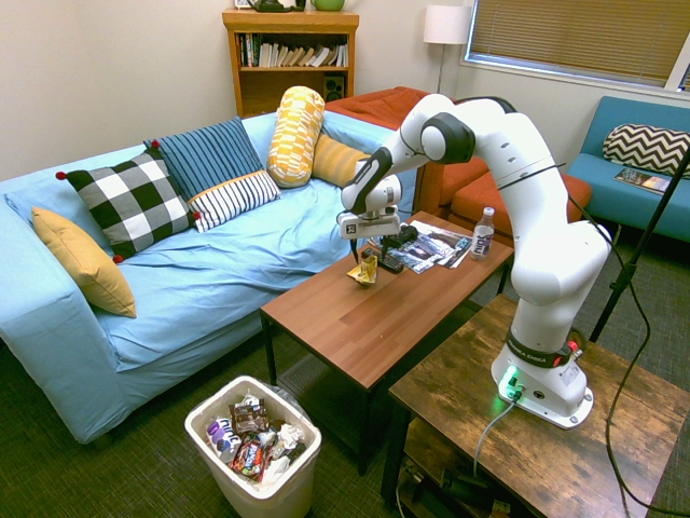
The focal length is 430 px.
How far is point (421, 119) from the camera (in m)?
0.943
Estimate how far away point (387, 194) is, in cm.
120.4
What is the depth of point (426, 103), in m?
0.933
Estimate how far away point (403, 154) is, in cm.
102.0
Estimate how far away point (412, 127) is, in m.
0.971
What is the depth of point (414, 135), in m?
0.973
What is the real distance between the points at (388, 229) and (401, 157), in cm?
38.5
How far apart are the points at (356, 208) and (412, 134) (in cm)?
27.7
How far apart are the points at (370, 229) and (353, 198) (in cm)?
22.4
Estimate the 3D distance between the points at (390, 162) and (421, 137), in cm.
10.3
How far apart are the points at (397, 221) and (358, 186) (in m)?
0.272
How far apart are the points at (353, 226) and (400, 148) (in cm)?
39.2
